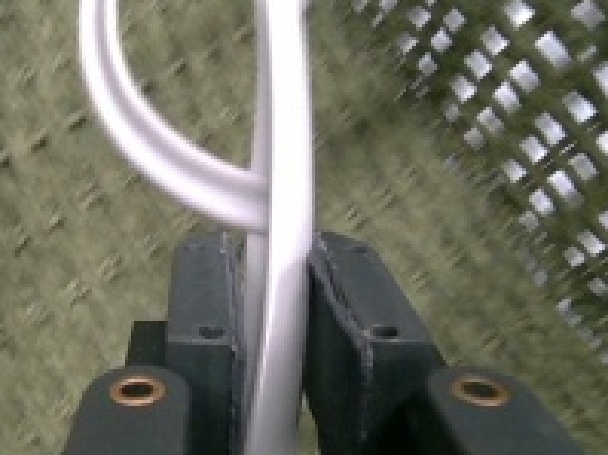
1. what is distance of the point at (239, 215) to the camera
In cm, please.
8.9 centimeters
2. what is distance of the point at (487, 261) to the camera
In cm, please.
21.8 centimeters
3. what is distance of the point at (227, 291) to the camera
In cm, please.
8.2 centimeters
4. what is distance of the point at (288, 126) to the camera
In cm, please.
9.2 centimeters
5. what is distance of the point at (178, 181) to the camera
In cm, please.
9.1 centimeters
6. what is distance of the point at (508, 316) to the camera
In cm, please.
21.4 centimeters
